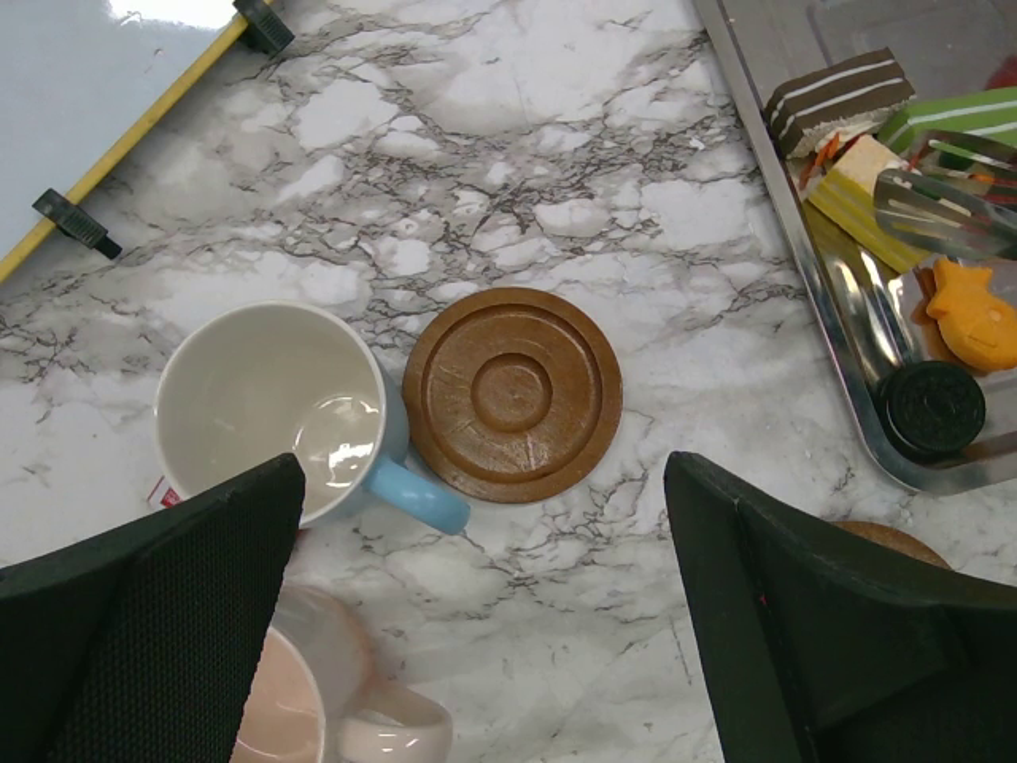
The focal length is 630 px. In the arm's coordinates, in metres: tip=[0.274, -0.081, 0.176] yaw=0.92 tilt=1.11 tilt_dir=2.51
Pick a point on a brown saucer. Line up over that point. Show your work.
Brown saucer: at (514, 377)
Spot straight below the gripper: (507, 504)
Gap right in the picture ≈ 0.004 m
Gap up in the picture ≈ 0.063 m
Picture right, in the arm's axes = (cos(yaw), sin(yaw)) = (cos(0.92), sin(0.92)) = (0.606, 0.796)
Picture up, in the arm's axes = (-sin(yaw), cos(yaw)) = (-0.796, 0.606)
Move = gap right × picture right + gap up × picture up = 0.004 × (0.606, 0.796) + 0.063 × (-0.796, 0.606) = (-0.048, 0.041) m
New position = tip + move = (0.274, -0.081) + (-0.048, 0.041) = (0.226, -0.040) m
Distance to move = √((-0.048)² + 0.041²) = 0.063 m
Lined up before moving (within 0.02 m)? 0.063 ≥ 0.02, so no
